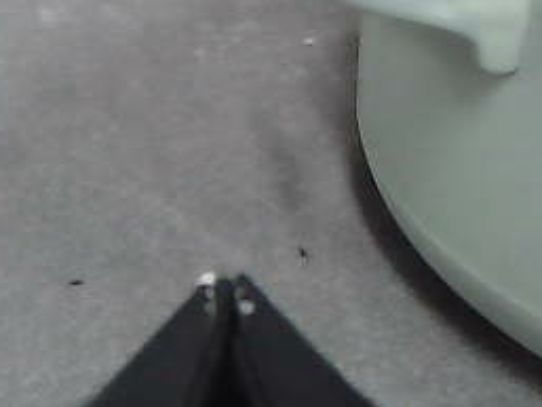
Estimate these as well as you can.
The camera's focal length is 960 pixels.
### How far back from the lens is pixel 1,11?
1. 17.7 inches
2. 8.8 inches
1

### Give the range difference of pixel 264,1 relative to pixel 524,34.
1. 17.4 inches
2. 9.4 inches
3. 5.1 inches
2

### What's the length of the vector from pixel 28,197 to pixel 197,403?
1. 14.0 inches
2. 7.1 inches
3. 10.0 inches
3

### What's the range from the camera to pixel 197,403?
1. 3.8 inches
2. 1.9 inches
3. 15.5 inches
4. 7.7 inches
1

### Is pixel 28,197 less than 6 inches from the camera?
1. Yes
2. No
2

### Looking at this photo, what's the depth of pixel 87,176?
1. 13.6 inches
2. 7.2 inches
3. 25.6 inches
1

